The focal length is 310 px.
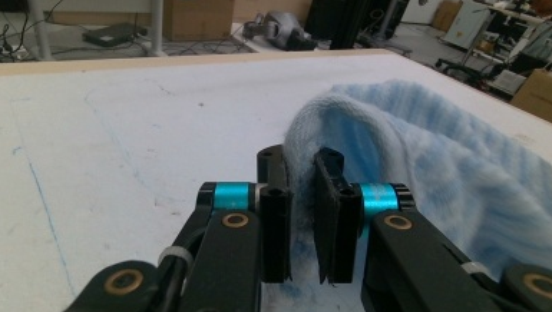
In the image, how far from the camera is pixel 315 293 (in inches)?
6.59

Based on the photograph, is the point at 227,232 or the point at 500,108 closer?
the point at 227,232

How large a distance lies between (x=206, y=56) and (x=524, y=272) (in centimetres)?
41.0

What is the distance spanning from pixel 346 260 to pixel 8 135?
9.60 inches

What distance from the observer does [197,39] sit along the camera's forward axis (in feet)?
7.799

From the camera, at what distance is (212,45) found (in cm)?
236.9

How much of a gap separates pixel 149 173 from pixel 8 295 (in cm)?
9.9

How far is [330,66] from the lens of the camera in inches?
19.68

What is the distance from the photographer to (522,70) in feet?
10.267

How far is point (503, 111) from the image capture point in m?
0.526

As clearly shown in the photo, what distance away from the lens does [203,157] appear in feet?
0.781

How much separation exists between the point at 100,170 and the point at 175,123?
0.081 m

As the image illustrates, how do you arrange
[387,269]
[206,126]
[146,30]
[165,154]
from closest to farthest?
[387,269] → [165,154] → [206,126] → [146,30]

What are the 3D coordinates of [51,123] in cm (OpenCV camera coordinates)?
(-17.1, -2.4, 22.9)

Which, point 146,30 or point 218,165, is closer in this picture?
point 218,165

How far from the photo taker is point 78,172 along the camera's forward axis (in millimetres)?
196

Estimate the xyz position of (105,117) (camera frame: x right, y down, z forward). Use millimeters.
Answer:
(-141, -33, 252)

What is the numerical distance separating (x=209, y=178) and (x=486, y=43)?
4.392 meters

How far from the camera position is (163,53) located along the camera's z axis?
6.246ft

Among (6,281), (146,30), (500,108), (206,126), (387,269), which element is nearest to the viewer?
(387,269)

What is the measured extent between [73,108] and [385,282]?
0.273 metres

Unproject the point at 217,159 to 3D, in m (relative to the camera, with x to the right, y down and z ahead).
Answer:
(-0.046, 0.003, 0.241)

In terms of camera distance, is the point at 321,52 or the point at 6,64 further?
the point at 321,52
